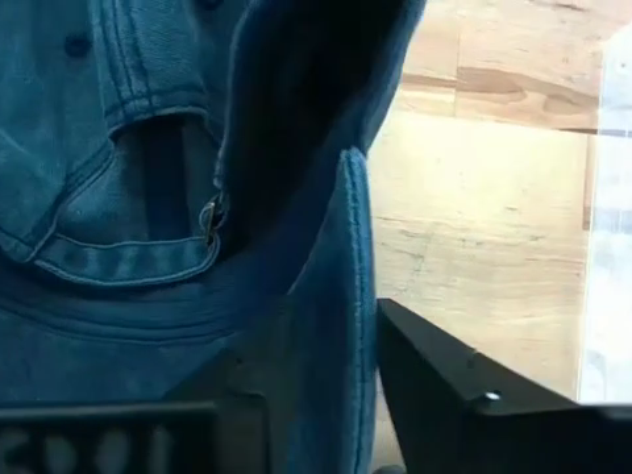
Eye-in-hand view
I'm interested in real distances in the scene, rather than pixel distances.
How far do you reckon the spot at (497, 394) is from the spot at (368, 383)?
4.5 cm

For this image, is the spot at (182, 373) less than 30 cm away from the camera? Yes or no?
yes

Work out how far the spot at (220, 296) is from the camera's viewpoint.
15.7 cm

